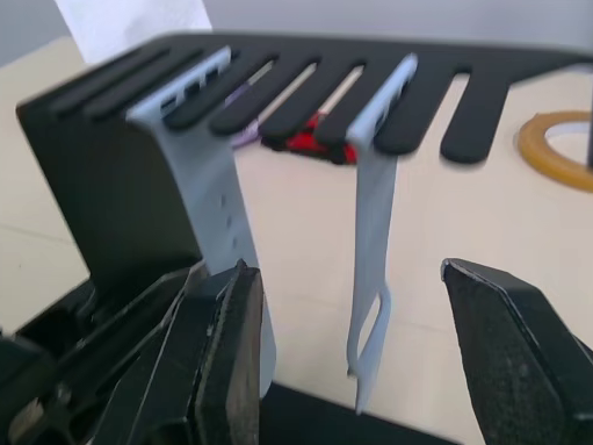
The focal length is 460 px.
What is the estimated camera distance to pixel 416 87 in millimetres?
85

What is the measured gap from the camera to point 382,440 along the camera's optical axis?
7.75 inches

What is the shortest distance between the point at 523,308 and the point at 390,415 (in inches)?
6.24

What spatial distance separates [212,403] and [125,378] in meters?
0.015

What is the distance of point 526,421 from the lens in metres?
0.064

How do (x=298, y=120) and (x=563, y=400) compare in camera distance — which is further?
(x=298, y=120)

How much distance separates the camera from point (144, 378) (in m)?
0.062

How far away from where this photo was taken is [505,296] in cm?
7.2

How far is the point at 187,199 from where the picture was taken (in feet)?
0.343

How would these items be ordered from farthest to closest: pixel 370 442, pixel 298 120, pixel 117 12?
pixel 117 12 > pixel 370 442 > pixel 298 120

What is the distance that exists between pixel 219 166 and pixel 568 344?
8.2 cm

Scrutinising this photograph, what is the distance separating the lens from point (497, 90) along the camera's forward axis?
0.266 feet

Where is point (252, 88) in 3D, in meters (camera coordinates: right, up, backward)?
(-0.009, 0.027, -0.093)

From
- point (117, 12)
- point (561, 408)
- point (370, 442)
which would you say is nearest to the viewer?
point (561, 408)

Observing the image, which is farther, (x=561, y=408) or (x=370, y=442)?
(x=370, y=442)

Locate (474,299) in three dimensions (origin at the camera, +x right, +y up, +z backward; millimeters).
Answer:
(33, -14, -84)

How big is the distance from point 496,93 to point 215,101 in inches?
2.09

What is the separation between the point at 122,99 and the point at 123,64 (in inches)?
0.64

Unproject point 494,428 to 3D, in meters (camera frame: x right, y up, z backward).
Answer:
(0.033, -0.034, -0.074)

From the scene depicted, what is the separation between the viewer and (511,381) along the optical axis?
0.224 ft

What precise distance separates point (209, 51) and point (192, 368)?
0.075m

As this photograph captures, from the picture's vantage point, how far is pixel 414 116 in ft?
0.260

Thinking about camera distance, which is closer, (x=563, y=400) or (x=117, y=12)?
(x=563, y=400)
